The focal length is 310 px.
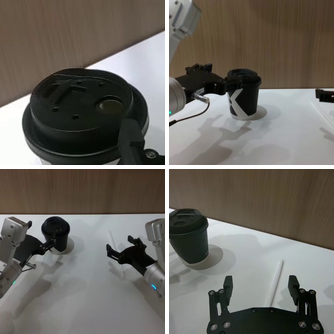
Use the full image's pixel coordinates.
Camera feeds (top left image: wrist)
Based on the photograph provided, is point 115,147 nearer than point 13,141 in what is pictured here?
Yes

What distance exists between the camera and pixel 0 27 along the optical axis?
0.36m

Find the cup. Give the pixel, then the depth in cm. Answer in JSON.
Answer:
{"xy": [81, 107], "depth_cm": 21.0}

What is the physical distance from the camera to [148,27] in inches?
19.73

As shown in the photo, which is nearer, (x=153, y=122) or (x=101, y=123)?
(x=101, y=123)

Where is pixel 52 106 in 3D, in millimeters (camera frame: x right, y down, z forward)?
(-20, 16, 212)

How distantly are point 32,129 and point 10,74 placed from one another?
20.7cm

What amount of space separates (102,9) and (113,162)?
282 mm

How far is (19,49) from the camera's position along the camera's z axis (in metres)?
0.39

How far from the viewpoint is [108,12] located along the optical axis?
443 mm

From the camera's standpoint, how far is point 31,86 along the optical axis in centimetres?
42.5

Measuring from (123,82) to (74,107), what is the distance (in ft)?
0.14

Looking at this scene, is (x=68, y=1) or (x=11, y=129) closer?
(x=11, y=129)

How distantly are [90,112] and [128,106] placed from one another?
0.95 inches

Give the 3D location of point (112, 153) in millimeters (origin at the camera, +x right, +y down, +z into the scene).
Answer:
(18, 42, 191)

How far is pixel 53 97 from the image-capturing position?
220 mm

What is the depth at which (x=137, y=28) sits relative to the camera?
19.21 inches

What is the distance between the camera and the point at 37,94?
0.724ft
